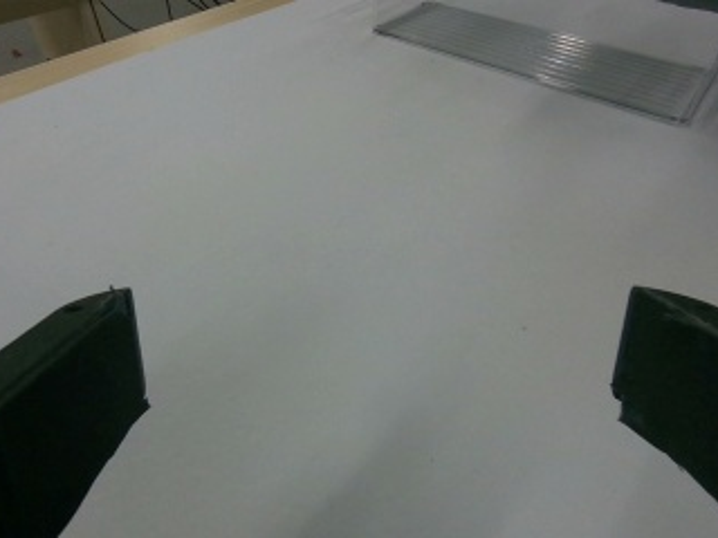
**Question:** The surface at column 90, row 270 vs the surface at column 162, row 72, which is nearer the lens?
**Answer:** surface at column 90, row 270

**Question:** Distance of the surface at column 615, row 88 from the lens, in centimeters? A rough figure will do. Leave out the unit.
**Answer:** 35

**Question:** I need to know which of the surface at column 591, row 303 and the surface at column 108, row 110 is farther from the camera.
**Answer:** surface at column 108, row 110

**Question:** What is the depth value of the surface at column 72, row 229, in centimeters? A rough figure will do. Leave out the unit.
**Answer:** 23

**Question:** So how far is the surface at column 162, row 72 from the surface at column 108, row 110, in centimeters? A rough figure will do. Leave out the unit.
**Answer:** 6

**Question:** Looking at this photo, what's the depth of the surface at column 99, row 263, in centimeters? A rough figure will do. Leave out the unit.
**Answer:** 22

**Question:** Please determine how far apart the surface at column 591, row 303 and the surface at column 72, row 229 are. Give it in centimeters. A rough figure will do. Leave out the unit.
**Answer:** 25

